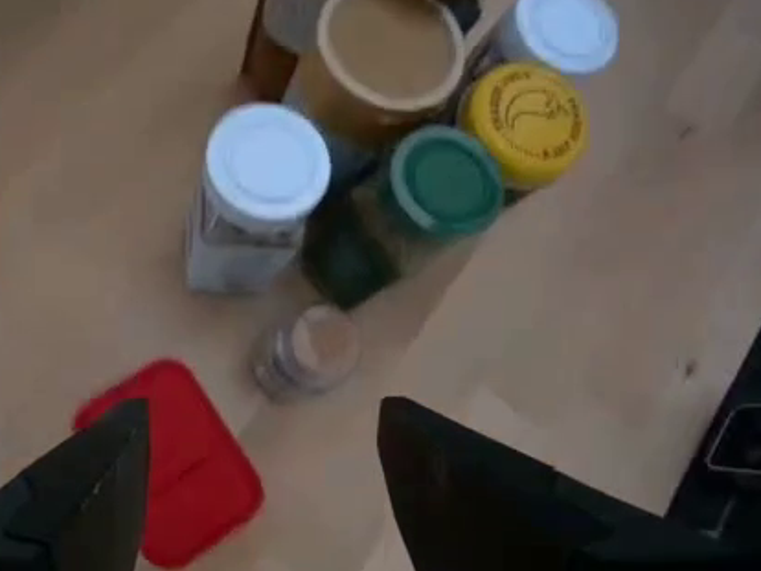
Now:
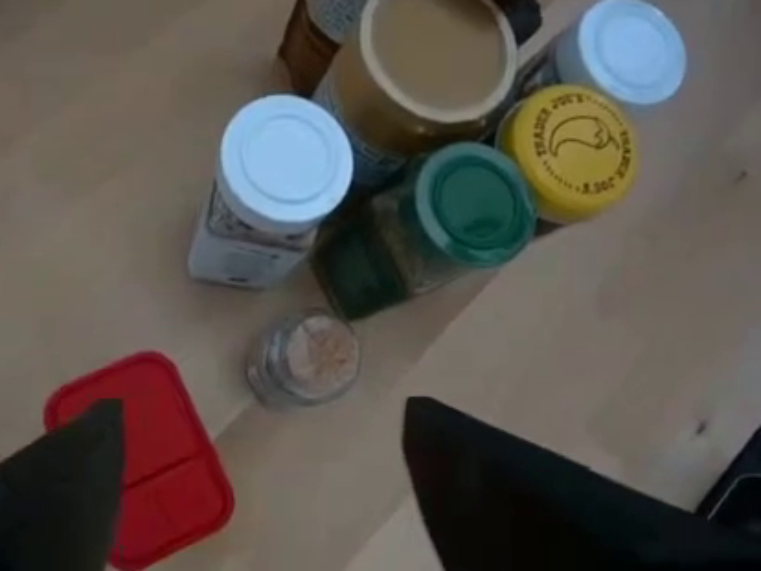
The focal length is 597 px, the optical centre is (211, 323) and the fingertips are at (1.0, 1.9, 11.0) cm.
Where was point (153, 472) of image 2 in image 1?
[183, 470]
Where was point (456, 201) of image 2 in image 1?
[430, 180]
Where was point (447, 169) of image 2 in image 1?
[417, 153]
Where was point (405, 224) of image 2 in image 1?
[385, 209]
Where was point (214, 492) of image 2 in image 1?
[243, 484]
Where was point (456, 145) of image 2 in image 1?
[422, 130]
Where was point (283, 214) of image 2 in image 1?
[273, 212]
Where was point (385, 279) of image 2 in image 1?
[373, 264]
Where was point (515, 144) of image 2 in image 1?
[475, 122]
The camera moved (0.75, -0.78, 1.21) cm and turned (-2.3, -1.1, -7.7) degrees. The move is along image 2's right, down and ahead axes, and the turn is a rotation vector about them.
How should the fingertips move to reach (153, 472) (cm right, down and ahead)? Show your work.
Match in image 1: (183, 470)
Lens distortion: small
With the camera's turn undone = (183, 470) rotated by (2.3, 1.1, 7.7) degrees = (177, 441)
Disparity in y = 441 - 472 = -31 px
Pixels from centre = 441 - 323 = 118 px
Depth = (focal length * move down - pixels from centre * move ahead) / disparity = (597 * (-0.78) - 118 * 1.21) / (-31) = (-465.66 - 142.78) / (-31) = -608.44 / (-31) = 19.6 cm
Right of the camera = (x - centre x) * depth / focal length = (153 - 211) * 19.6 / 597 = -1.9 cm
Down from the camera = (y - centre y) * depth / focal length = (472 - 323) * 19.6 / 597 = 4.9 cm
From the fingertips = (right, down, depth) - fingertips = (-1.9, 4.9, 19.6) - (1.0, 1.9, 11.0) = (-2.9, 3.0, 8.6) cm
Between the fingers? no
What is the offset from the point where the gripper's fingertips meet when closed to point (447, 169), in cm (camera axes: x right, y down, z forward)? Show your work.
Match in image 1: (417, 153)
Lens distortion: small
With the camera's turn undone = (417, 153) rotated by (2.3, 1.1, 7.7) degrees = (455, 156)
Disparity in y = 156 - 169 = -13 px
Pixels from centre = 156 - 323 = -167 px
Depth = (focal length * move down - pixels from centre * move ahead) / disparity = (597 * (-0.78) - (-167) * 1.21) / (-13) = (-465.66 - (-202.07)) / (-13) = -263.59 / (-13) = 20.3 cm
Right of the camera = (x - centre x) * depth / focal length = (447 - 211) * 20.3 / 597 = 8.0 cm
Down from the camera = (y - centre y) * depth / focal length = (169 - 323) * 20.3 / 597 = -5.2 cm
From the fingertips = (right, down, depth) - fingertips = (8.0, -5.2, 20.3) - (1.0, 1.9, 11.0) = (7.0, -7.1, 9.3) cm
Between the fingers? no
